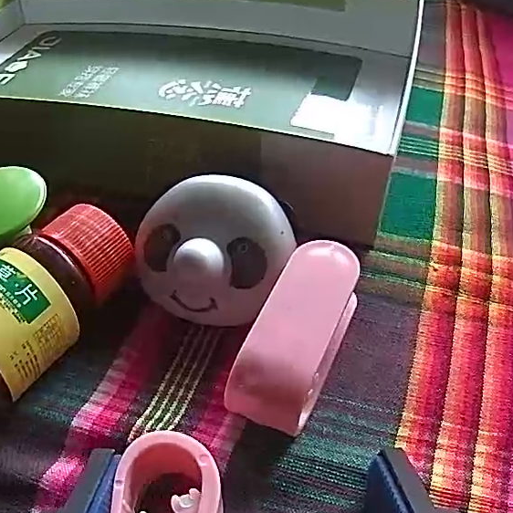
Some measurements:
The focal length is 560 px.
If the brown pill bottle at (27,304) were slid straight toward the panda toy, would it move right or left across the image?
Answer: right
Would it be false to say the brown pill bottle at (27,304) is to the left of the panda toy from the camera's view?
Answer: no
